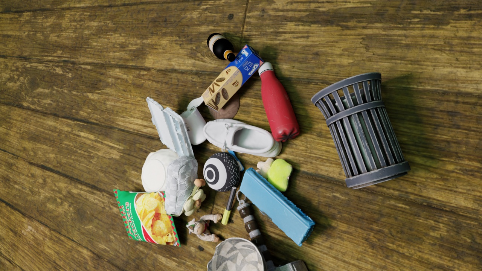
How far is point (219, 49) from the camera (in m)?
1.000
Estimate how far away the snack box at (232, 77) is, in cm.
100.7
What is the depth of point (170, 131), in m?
1.083
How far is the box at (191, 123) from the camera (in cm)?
111.1
